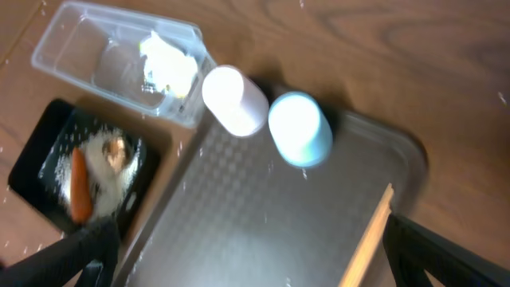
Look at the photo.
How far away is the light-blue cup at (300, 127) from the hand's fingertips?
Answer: 19.3 cm
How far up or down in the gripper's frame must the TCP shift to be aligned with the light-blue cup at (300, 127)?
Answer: 2.9 cm down
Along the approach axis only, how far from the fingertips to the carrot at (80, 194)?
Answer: 27.9 cm
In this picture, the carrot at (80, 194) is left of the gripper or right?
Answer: left
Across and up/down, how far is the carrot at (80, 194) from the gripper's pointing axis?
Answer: 28.8 cm left / 18.6 cm down
